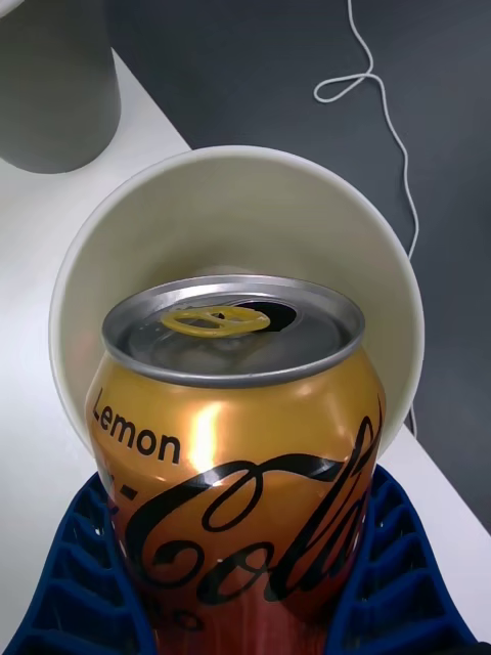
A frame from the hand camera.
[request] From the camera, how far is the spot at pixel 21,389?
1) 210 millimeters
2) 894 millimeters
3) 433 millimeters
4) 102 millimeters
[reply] 3
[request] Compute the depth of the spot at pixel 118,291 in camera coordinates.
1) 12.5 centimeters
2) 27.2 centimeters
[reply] 2
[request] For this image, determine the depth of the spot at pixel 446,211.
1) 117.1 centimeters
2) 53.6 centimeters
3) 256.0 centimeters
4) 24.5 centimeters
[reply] 1
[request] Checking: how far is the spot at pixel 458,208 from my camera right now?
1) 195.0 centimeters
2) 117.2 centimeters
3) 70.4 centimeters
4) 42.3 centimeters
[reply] 2
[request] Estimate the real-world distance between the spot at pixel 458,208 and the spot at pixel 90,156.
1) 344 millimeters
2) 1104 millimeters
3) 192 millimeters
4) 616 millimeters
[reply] 2
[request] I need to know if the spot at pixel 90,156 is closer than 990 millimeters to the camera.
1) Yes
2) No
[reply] 1
